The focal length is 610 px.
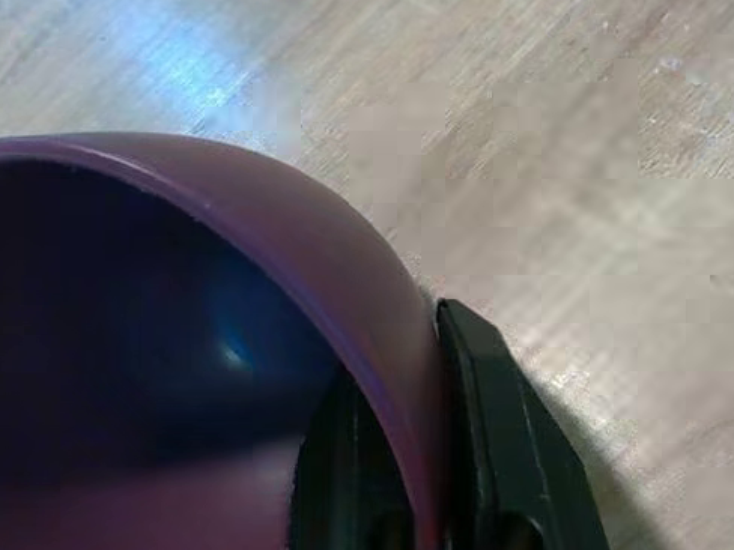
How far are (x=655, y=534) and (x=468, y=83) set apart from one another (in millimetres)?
110

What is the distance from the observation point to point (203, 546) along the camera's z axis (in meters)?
0.12

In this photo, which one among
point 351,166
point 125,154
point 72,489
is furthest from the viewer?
point 351,166

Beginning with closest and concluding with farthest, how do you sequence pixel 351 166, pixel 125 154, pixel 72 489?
pixel 125 154 < pixel 72 489 < pixel 351 166

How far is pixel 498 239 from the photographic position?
0.14 m

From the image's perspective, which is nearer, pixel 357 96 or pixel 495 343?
pixel 495 343

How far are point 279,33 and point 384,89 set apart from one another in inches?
1.85

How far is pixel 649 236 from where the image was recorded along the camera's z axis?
13.0 centimetres

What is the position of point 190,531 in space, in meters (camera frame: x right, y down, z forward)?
(-0.034, 0.049, 0.117)

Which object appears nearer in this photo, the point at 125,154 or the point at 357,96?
the point at 125,154

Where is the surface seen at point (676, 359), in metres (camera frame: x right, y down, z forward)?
(0.061, 0.017, 0.121)

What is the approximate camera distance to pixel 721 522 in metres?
0.11

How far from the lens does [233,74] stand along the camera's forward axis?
19.1 centimetres

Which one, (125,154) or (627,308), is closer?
(125,154)

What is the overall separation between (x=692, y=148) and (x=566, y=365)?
55 millimetres

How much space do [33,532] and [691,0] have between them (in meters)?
0.17

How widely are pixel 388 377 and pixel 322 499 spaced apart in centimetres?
1.5

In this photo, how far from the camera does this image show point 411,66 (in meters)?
0.17

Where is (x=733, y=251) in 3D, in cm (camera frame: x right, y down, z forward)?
(7.3, -0.5, 12.3)

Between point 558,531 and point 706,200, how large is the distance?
0.304 ft

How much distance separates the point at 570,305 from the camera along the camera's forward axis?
13.2 cm

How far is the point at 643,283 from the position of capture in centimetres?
12.7

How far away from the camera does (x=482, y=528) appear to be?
6.3 centimetres
